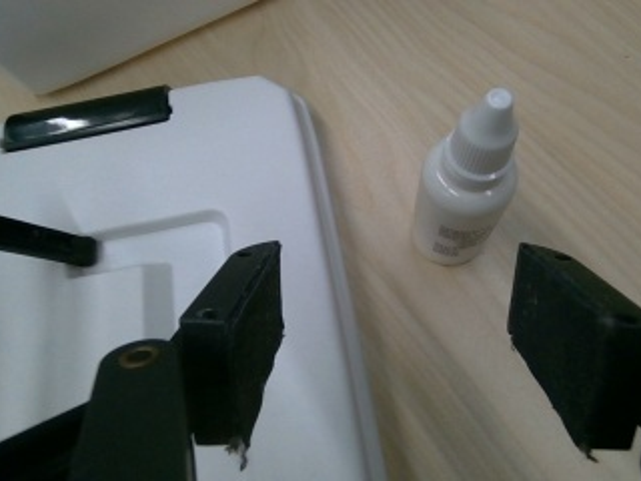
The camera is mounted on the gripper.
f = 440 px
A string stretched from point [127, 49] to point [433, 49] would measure 15.4cm.
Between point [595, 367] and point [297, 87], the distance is 18.8cm.
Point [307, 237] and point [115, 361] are 9.6cm apart.
